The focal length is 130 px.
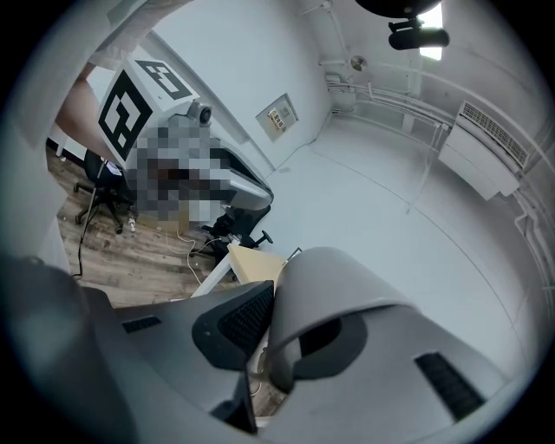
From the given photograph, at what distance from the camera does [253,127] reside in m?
1.259

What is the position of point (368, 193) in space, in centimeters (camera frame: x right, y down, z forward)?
(96.1, -28.1, 123.3)

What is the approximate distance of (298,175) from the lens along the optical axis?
172.1cm

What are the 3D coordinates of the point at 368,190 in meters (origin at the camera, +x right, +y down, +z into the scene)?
(0.964, -0.322, 1.248)

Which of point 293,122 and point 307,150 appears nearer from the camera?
point 293,122

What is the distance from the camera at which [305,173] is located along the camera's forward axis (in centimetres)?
168.3

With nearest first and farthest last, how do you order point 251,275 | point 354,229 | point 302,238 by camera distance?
point 251,275, point 354,229, point 302,238

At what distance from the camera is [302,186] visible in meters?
1.642

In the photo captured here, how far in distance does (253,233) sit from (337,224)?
1.022 meters

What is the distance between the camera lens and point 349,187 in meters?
1.353

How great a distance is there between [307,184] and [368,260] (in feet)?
3.664

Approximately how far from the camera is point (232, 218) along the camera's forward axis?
106.9cm

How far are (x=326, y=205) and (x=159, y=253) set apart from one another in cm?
169.4

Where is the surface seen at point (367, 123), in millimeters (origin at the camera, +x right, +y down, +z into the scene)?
(1244, -1369, 1397)

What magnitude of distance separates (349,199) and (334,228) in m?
0.361

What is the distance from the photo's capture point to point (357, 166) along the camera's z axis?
1.379 meters

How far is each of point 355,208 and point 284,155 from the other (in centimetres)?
117.9

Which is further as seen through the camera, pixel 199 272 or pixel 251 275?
pixel 199 272

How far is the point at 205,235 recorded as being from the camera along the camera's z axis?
1526mm

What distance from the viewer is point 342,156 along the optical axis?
4.933ft

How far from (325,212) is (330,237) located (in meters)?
0.279

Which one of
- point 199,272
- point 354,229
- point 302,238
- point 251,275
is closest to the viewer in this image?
point 251,275

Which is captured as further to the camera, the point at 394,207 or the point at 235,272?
the point at 394,207
